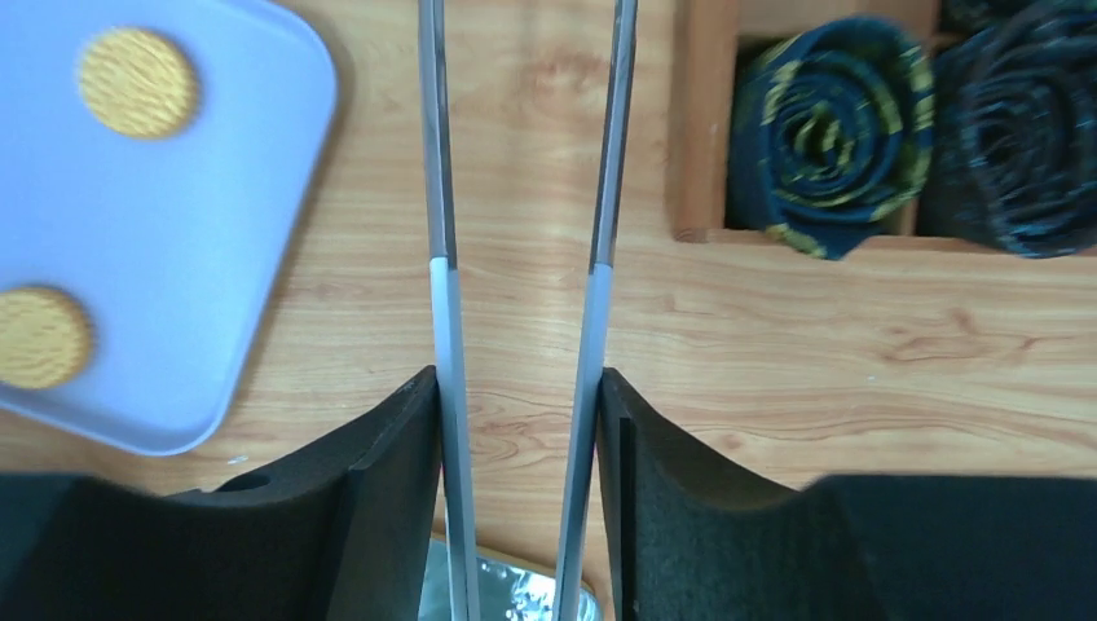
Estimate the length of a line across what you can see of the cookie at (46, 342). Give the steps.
Actual size ≈ 4.7 cm
Edges: (46, 289), (46, 387)
Apparent size = 387 - 289 = 98 px
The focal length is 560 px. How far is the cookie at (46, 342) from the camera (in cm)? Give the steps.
Distance from the camera = focal length * actual size / apparent size = 560 * 4.7 / 98 = 26.9 cm
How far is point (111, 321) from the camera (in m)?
0.269
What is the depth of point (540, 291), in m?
0.282
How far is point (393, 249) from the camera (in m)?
0.276
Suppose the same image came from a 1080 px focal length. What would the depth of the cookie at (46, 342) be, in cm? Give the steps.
Distance from the camera = focal length * actual size / apparent size = 1080 * 4.7 / 98 = 51.8 cm
